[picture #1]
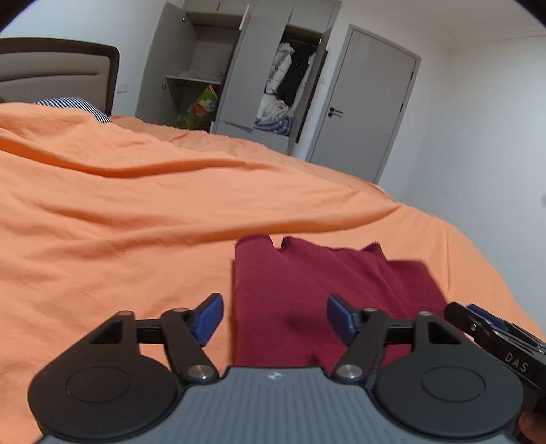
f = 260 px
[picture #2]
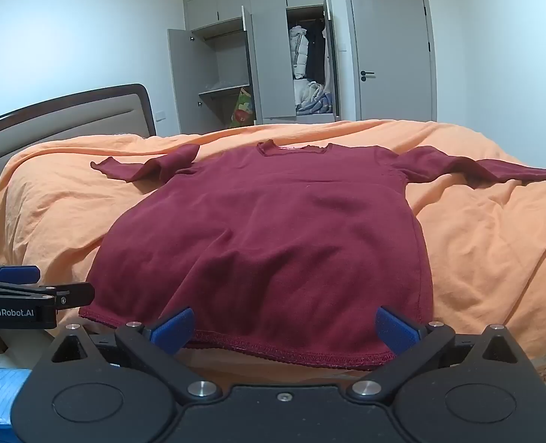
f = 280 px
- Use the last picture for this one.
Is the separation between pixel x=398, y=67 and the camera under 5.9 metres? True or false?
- true
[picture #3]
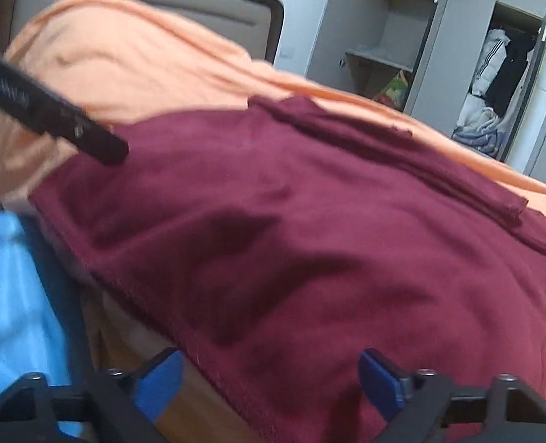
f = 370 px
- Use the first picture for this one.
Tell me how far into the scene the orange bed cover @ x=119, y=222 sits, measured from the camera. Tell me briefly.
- Roughly 0.28 metres from the viewpoint.
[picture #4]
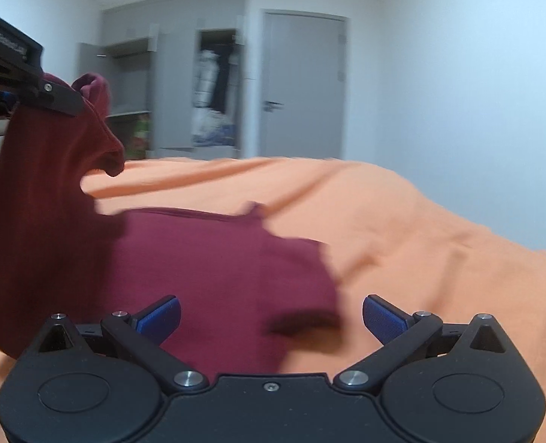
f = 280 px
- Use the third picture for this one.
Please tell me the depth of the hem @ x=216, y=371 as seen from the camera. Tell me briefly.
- About 0.18 metres.
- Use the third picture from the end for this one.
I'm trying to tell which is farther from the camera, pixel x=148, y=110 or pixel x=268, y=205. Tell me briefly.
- Pixel x=148, y=110 is further away.
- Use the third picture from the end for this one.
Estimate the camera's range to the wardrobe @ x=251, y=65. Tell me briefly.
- Maybe 2.48 metres.
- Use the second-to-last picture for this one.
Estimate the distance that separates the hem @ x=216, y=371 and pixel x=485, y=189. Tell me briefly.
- Looks like 0.33 metres.
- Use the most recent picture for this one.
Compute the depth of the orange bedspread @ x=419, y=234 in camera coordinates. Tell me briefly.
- The camera is 0.34 metres from the orange bedspread @ x=419, y=234.
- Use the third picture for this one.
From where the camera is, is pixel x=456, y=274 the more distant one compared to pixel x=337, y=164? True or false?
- false
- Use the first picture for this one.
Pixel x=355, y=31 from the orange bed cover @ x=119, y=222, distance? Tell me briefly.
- About 2.96 metres apart.
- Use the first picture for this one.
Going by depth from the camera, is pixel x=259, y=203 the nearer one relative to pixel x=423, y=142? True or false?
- true
